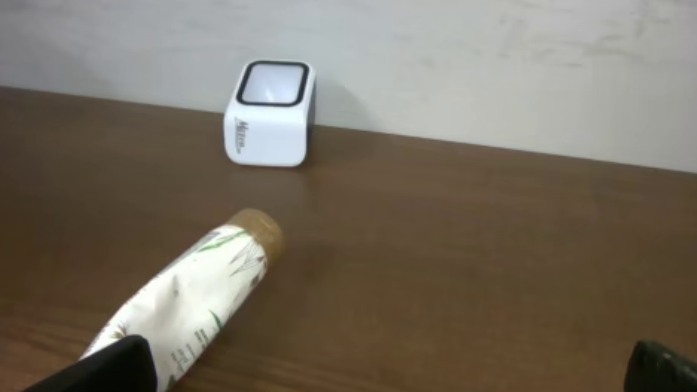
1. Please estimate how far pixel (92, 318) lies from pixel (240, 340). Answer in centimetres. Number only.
10.6
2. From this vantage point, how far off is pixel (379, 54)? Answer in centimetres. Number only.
59.5
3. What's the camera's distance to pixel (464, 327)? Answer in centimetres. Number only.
33.8
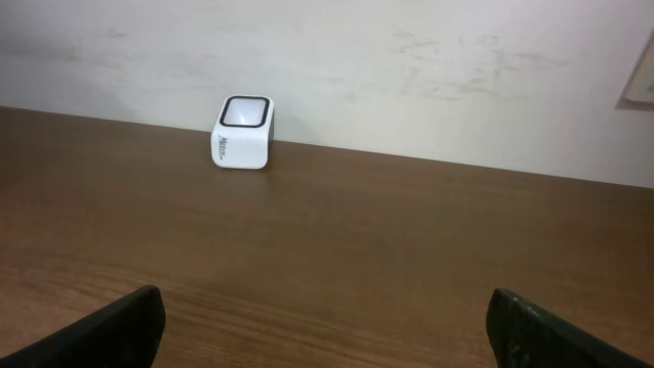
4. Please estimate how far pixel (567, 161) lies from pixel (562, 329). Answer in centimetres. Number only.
63.0
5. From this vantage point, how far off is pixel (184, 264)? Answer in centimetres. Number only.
34.8
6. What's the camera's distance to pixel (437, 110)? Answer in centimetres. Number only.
57.4
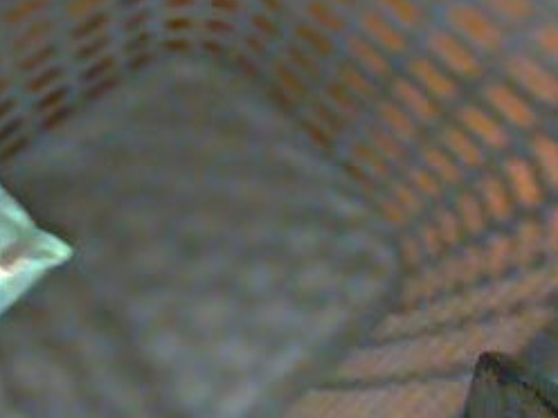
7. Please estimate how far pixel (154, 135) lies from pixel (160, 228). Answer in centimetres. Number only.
6.5
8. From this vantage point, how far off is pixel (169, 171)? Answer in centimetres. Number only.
48.7
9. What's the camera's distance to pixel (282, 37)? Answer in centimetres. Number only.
45.3
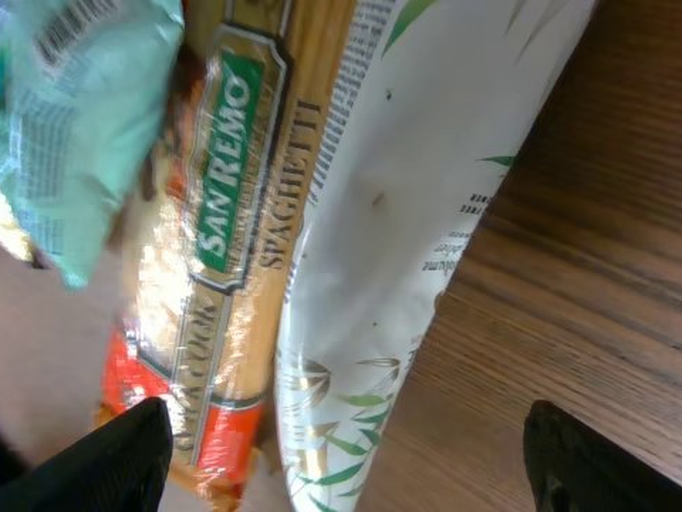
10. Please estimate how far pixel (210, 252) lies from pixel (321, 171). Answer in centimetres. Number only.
6.7
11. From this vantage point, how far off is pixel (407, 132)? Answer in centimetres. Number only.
9.4
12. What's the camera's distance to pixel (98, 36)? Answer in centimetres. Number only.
11.9
